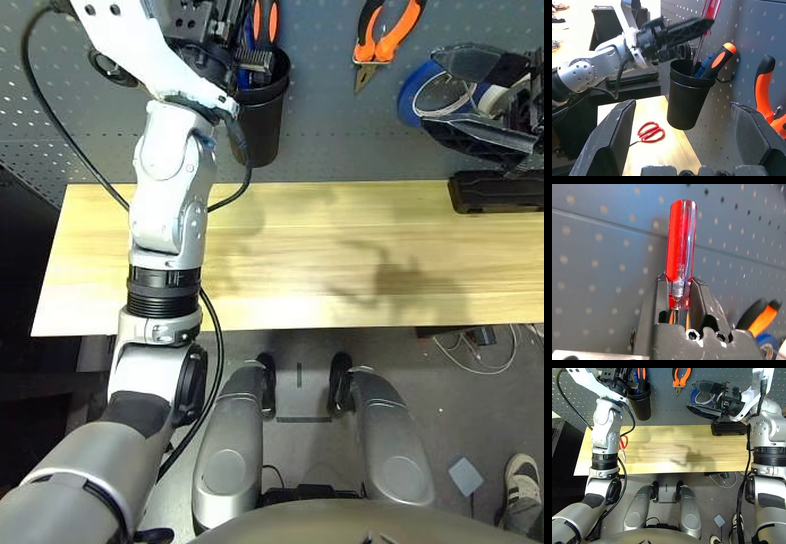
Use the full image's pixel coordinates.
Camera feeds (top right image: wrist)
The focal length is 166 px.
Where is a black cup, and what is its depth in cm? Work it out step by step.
Pixel: (684, 102)
Edge pixels: (669, 93), (706, 96)
Span in pixels = sqrt((706 - 669)^2 + (96 - 93)^2) = 37 px
Actual span: about 6.5 cm
Depth = focal length * actual span / span in pixels = 166 * 6.5 / 37 = 29.2 cm
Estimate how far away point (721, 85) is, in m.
0.327
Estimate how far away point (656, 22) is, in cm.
28.2
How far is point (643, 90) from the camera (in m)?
1.018
